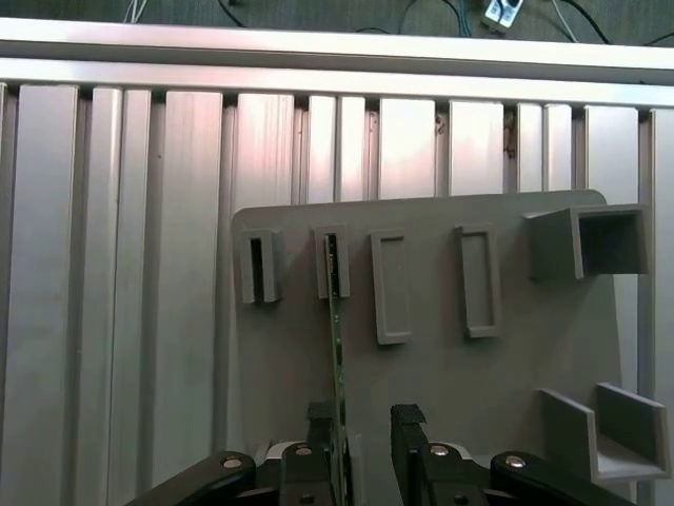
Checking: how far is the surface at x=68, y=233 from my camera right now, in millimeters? 226 mm
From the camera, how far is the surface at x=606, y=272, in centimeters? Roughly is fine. 22 cm
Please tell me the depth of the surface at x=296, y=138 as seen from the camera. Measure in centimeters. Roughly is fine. 24 cm
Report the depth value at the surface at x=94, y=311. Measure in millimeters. 225 mm
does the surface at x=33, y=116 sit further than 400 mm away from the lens No
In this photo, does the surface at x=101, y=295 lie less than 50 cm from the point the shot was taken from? Yes
